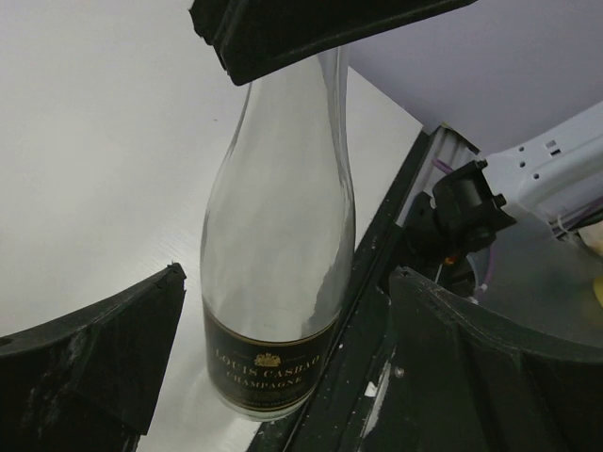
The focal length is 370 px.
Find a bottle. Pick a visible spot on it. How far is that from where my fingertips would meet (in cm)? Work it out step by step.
Where the fingertips would meet: pixel (288, 277), depth ≈ 14.9 cm
Bottle: pixel (279, 228), depth ≈ 15.1 cm
Forward = object depth - fingertip depth = 15.1 - 14.9 = 0.2 cm
Right of the fingertips ≈ -0.4 cm
Down from the fingertips ≈ -2.0 cm
Total distance = sqrt(forward^2 + right^2 + down^2) = sqrt(0.2^2 + (-0.4)^2 + (-2.0)^2) = 2.0 cm
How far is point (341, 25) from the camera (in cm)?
11.2
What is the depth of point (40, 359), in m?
0.070
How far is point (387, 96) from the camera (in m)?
0.682
